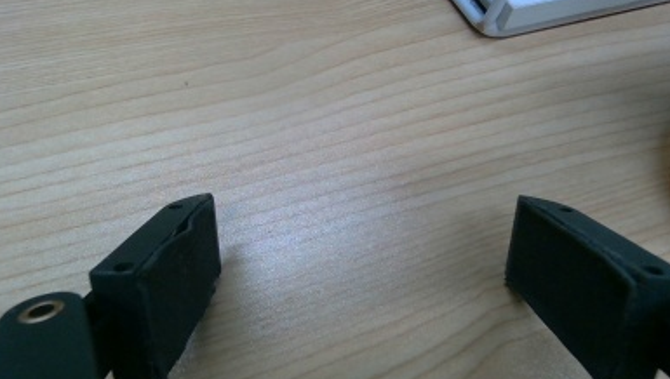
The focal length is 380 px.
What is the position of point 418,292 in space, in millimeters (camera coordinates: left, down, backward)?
(-22, 27, -100)

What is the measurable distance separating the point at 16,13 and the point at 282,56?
114 mm

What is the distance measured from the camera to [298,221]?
0.357 ft

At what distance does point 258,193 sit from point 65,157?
6.4cm

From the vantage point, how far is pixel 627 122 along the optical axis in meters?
0.130

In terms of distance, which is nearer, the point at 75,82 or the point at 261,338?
the point at 261,338

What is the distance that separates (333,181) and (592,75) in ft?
0.349

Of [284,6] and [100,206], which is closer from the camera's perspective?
[100,206]

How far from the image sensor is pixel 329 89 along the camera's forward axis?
135 mm

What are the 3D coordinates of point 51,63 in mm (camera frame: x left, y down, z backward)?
(106, -47, -138)

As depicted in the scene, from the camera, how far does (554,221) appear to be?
0.247 ft

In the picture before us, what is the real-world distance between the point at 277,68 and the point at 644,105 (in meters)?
0.130

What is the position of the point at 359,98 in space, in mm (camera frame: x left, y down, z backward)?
(-8, -32, -133)

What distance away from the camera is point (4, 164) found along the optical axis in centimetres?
11.6

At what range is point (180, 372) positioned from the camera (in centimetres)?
8.8

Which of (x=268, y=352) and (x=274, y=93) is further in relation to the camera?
(x=274, y=93)

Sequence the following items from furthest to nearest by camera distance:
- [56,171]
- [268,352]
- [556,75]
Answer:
[556,75] > [56,171] > [268,352]

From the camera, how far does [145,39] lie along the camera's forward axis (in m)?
0.146

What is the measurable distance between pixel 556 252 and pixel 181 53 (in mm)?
138

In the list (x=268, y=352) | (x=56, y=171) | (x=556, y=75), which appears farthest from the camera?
(x=556, y=75)

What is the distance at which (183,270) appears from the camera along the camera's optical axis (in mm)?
71

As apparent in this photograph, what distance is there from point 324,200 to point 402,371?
0.050 metres

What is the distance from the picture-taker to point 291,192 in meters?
0.114
